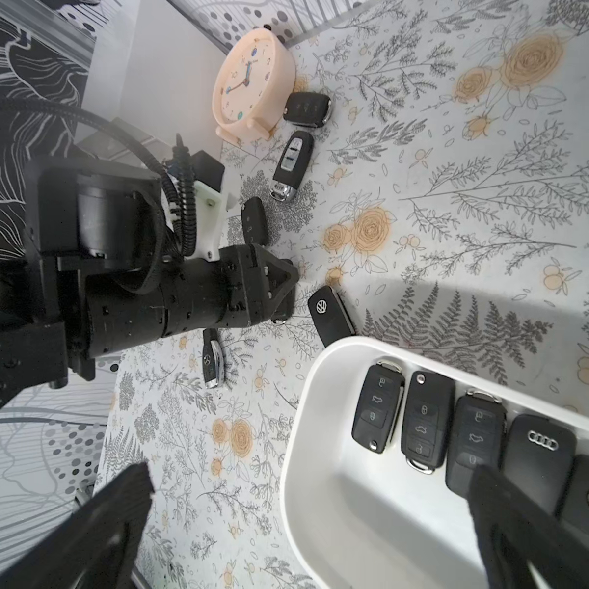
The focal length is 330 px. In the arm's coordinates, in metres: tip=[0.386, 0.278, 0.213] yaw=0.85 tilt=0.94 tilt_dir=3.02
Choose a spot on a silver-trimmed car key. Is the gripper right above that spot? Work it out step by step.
Silver-trimmed car key: at (380, 393)
Spot straight below the gripper: (465, 430)
Offset right in the image ≈ -0.062 m
Offset up in the image ≈ 0.022 m
Image right, in the arm's axes = (cos(yaw), sin(yaw)) = (cos(0.85), sin(0.85)) = (0.660, 0.751)
Image up, in the arm's axes = (-sin(yaw), cos(yaw)) = (-0.751, 0.660)
Move = offset right * image right + offset up * image up = -0.062 * (0.660, 0.751) + 0.022 * (-0.751, 0.660) = (-0.057, -0.032) m
New position = tip + move = (0.386, 0.278) + (-0.057, -0.032) = (0.329, 0.246) m
Distance to move = sqrt((-0.057)^2 + (-0.032)^2) = 0.065 m
Lined up (within 0.02 m)? 0.065 >= 0.02, so no
